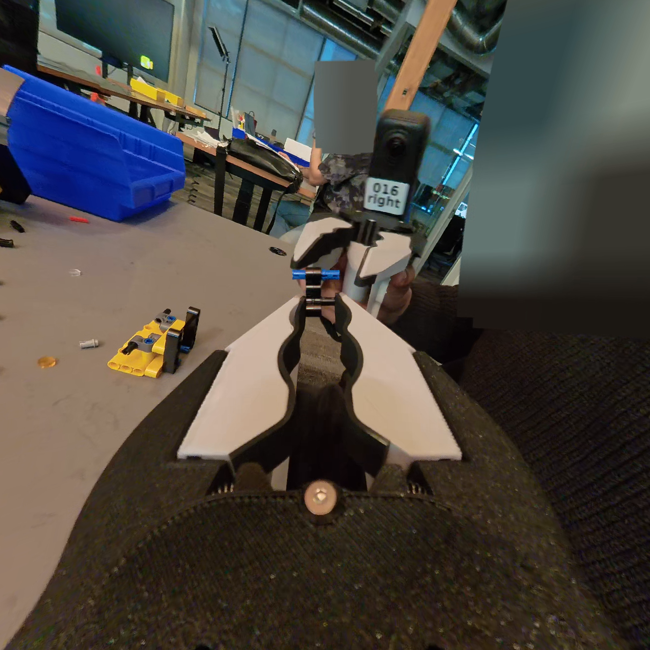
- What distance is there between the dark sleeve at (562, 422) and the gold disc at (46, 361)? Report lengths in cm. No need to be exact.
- Close to 33 cm.
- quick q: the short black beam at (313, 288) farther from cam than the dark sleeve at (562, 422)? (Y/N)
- N.
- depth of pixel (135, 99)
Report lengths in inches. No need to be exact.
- Depth: 99 in.
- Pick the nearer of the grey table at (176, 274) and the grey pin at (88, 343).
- The grey pin, by the look of it.
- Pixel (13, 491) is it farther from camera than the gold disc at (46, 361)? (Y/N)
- N.
